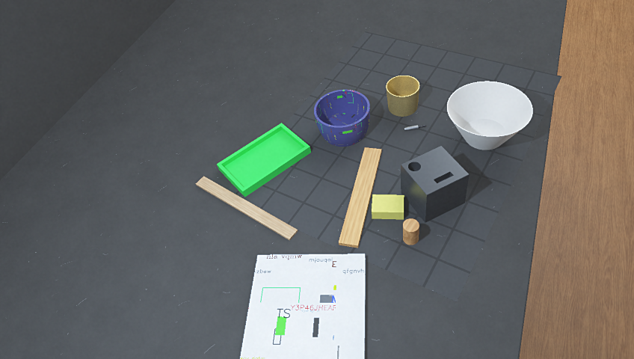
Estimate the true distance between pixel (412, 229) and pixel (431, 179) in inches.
3
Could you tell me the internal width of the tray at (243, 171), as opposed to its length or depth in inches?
3
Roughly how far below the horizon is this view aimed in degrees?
49
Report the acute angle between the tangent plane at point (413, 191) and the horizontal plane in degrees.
90
